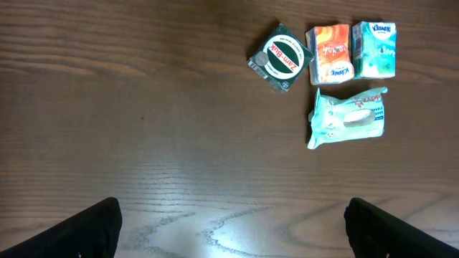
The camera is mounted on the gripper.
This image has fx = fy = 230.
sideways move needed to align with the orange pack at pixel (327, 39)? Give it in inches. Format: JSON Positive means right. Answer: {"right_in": 4.9}
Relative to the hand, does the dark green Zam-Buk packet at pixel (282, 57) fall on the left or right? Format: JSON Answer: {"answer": "right"}
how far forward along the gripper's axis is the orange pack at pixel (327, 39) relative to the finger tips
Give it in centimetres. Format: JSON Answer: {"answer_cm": 25.0}
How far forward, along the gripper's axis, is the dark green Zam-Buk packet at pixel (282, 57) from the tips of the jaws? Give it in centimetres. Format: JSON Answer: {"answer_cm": 23.7}
